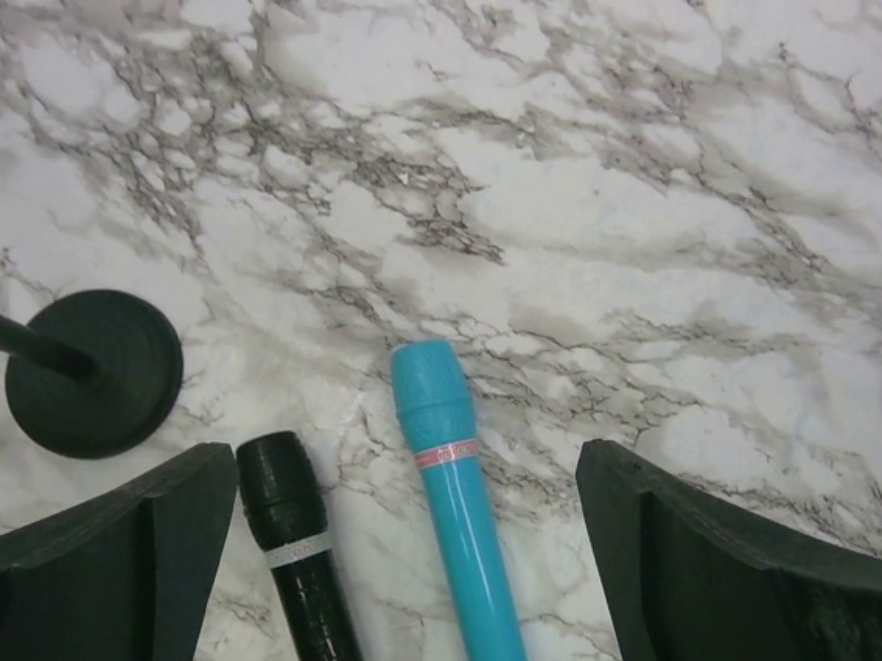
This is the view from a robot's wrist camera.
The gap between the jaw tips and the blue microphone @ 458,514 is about 190 mm.
